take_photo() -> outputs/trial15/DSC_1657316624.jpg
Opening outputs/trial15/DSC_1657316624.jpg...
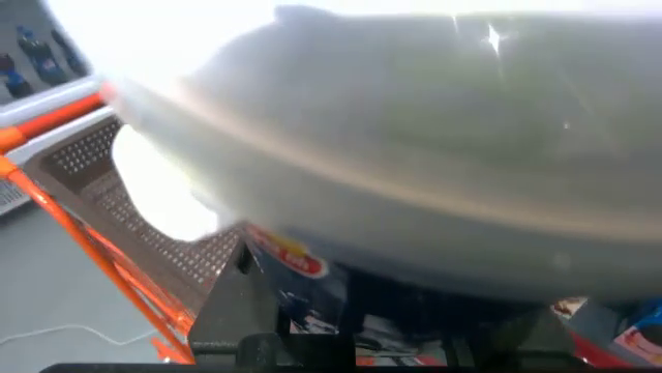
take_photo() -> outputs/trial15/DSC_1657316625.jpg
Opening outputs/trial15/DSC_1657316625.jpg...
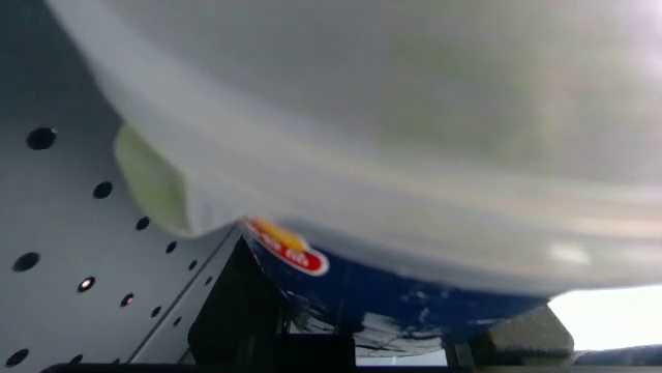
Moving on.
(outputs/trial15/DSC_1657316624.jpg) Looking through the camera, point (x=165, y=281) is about 43 centimetres away.
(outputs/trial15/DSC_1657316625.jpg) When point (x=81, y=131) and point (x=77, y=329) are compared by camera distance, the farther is point (x=77, y=329).
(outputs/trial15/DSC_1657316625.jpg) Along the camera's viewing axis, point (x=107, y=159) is 9 centimetres out.
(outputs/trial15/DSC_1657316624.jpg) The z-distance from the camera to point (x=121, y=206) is 54 centimetres.
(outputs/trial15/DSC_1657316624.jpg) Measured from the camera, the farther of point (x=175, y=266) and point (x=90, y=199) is point (x=90, y=199).
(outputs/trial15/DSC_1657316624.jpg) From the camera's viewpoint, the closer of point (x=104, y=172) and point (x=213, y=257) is point (x=213, y=257).
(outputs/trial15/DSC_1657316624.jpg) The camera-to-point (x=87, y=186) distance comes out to 57 centimetres.
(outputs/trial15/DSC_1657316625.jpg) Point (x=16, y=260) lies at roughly 9 centimetres from the camera.
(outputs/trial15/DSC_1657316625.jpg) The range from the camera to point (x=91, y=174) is 9 centimetres.
